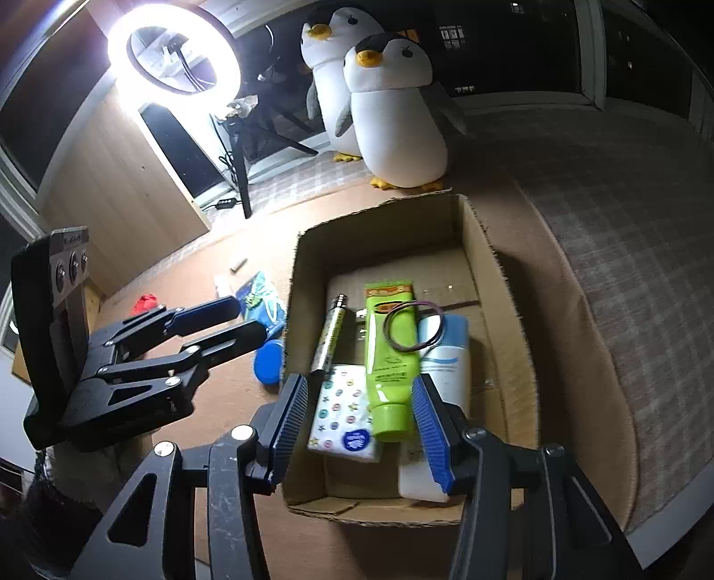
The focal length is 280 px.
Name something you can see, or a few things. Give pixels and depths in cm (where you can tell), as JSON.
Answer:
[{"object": "tissue pack", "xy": [342, 413], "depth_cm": 20.1}, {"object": "blue lid", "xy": [268, 363], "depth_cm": 27.9}, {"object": "white-blue bottle", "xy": [446, 370], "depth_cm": 19.1}, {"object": "silver pen", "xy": [328, 339], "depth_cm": 24.2}, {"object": "green tube", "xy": [389, 357], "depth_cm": 21.3}, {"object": "hair band", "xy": [413, 327]}]

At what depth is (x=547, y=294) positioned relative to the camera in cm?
22.2

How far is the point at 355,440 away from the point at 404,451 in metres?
0.037

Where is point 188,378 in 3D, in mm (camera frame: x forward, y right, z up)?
(116, -85, -34)

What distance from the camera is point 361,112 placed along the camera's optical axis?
0.266 meters

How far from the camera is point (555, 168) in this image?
0.290 metres

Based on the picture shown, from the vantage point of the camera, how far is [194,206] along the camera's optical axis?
0.469 m

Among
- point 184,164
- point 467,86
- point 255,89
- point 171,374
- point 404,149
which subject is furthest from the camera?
point 184,164

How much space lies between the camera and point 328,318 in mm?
259

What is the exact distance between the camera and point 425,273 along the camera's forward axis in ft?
0.894

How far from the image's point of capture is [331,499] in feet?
0.637

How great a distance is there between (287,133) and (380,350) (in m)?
0.531

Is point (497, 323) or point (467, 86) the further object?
point (467, 86)

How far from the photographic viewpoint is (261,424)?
0.089m

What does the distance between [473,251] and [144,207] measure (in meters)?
0.639

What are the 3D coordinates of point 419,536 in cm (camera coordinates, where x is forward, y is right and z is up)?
(16.4, 5.0, -18.6)

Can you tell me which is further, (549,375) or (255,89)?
(255,89)

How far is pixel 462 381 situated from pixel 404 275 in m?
0.131
